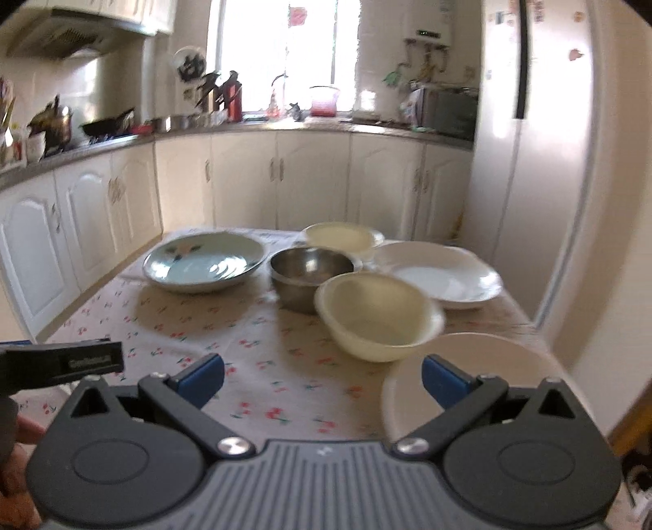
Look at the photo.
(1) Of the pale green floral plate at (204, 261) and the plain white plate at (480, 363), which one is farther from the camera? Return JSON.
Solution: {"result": "pale green floral plate"}
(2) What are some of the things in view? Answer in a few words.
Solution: Bowls, plates, a table, cabinets, a fridge.
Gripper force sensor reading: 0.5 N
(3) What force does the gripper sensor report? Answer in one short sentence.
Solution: The gripper force sensor reads 0.5 N.
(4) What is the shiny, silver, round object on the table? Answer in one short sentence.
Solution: It is a metal bowl.
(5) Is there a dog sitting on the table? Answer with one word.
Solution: No
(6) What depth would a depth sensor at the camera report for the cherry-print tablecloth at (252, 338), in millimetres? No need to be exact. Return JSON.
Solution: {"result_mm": 246}
